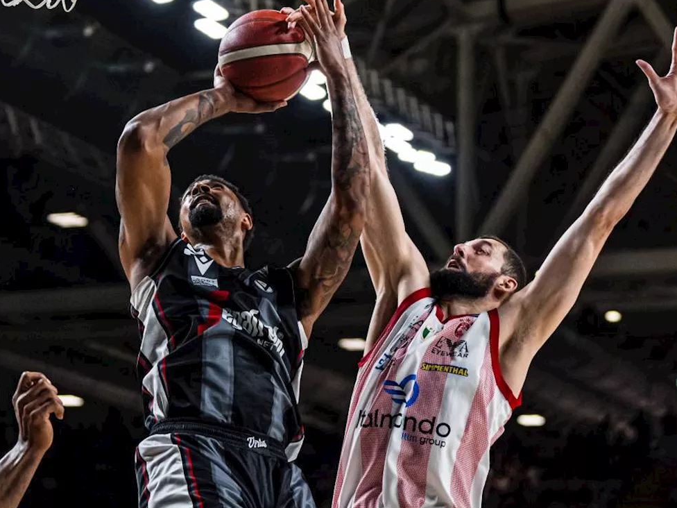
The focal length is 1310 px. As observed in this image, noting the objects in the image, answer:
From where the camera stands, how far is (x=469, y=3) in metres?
11.8

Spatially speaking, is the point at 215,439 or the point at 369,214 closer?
the point at 215,439

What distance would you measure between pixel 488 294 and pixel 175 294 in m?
1.26

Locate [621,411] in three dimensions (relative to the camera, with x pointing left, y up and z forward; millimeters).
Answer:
(-5542, -3082, 25938)

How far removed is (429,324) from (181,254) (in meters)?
0.95

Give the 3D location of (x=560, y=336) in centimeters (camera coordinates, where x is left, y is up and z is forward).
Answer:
(-297, -111, 1762)

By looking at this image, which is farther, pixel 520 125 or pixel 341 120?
pixel 520 125

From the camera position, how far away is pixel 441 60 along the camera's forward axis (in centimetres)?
1306

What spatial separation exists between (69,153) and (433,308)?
8488mm

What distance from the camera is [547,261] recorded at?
15.5 feet

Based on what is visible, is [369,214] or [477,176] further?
[477,176]

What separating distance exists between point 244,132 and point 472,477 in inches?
374

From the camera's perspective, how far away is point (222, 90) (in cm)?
460

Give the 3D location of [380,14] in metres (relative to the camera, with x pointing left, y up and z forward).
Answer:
(-0.39, 2.25, 12.31)

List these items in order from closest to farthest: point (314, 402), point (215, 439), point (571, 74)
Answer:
point (215, 439), point (571, 74), point (314, 402)

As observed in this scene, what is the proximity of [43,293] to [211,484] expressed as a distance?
11.5 meters

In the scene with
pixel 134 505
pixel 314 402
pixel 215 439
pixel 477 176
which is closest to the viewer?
pixel 215 439

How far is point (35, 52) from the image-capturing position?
11033 mm

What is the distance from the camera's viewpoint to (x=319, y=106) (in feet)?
43.4

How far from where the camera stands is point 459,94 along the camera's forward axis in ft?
38.0

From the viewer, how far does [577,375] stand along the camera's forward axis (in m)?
22.5

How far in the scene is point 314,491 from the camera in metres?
18.0

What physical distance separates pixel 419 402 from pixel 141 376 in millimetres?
942
